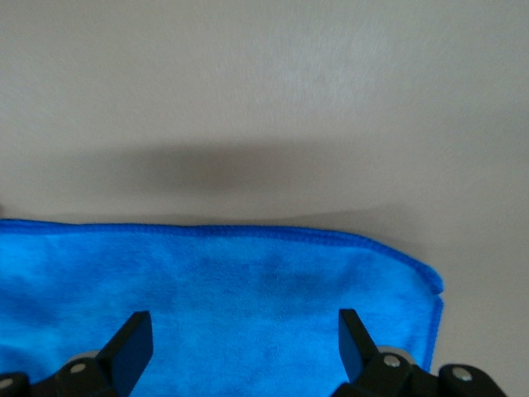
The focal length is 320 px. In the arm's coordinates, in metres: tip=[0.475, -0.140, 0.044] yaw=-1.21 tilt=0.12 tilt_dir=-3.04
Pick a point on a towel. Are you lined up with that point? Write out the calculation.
Towel: at (243, 301)
Where the gripper would land: (251, 275)
Gap right in the image ≈ -0.006 m
Gap up in the image ≈ -0.020 m
Image right, in the arm's axes = (cos(yaw), sin(yaw)) = (cos(-1.21), sin(-1.21)) = (0.353, -0.936)
Image up, in the arm's axes = (-sin(yaw), cos(yaw)) = (0.936, 0.353)
Move = gap right × image right + gap up × image up = -0.006 × (0.353, -0.936) + (-0.020) × (0.936, 0.353) = (-0.021, -0.001) m
Target = tip + move = (0.475, -0.140) + (-0.021, -0.001) = (0.454, -0.141) m
Distance to move = √((-0.021)² + (-0.001)²) = 0.021 m
Lined up (within 0.02 m)? 0.021 ≥ 0.02, so no
